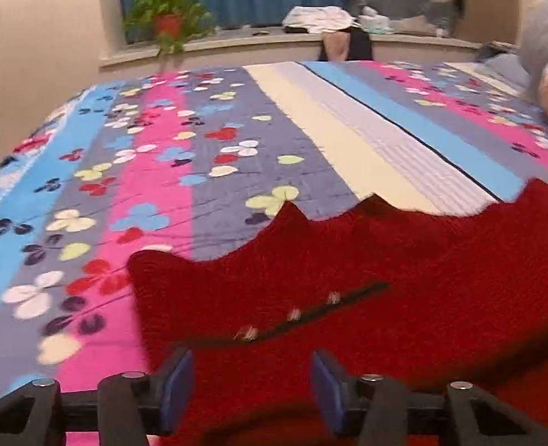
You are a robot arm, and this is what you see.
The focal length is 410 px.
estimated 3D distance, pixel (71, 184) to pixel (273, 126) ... 375 mm.
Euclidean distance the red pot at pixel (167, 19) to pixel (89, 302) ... 1832 mm.
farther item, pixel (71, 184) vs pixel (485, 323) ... Pixel (71, 184).
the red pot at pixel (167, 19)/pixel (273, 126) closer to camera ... Pixel (273, 126).
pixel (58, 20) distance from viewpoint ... 1492 mm.
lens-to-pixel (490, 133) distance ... 758 mm.
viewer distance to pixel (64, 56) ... 1582 mm.
